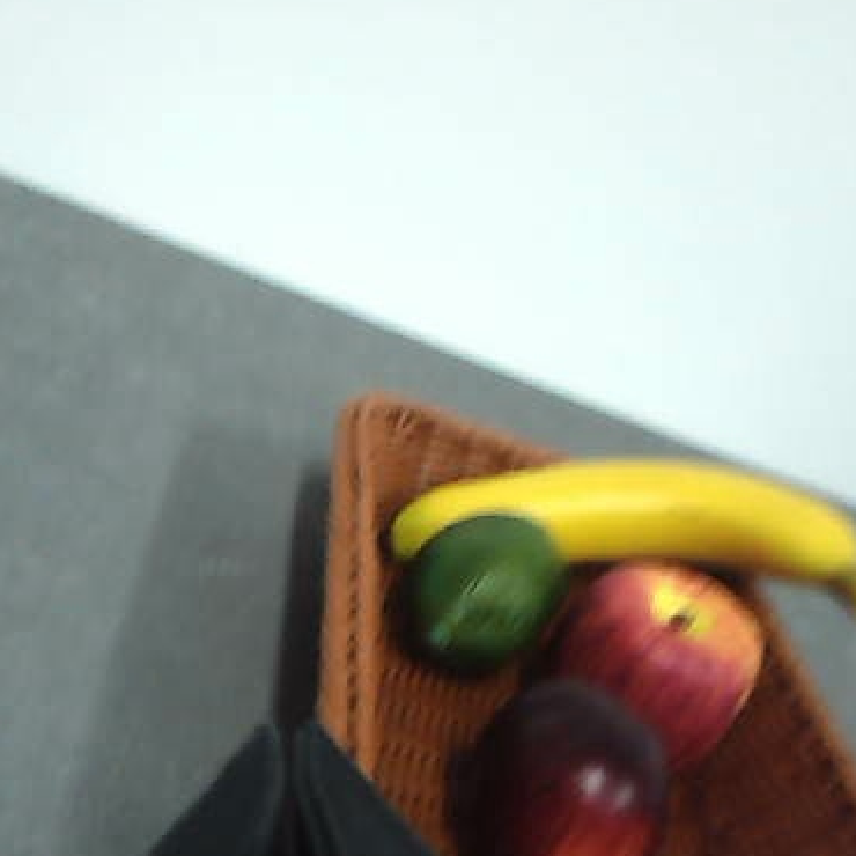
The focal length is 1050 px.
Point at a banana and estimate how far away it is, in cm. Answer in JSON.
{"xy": [604, 507], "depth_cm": 45.0}
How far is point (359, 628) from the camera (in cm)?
32.2
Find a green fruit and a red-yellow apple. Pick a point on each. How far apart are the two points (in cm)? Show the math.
Green fruit: pixel (486, 584), depth ≈ 38.6 cm
Red-yellow apple: pixel (655, 635), depth ≈ 36.5 cm
Gap across the image ≈ 5.7 cm
Depth gap = 38.6 − 36.5 = 2.1 cm
Straight-line distance = √(gap across the image² + depth gap²) = √(5.7² + 2.1²) = 6.1 cm
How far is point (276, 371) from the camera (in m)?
0.62
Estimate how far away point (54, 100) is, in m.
0.69
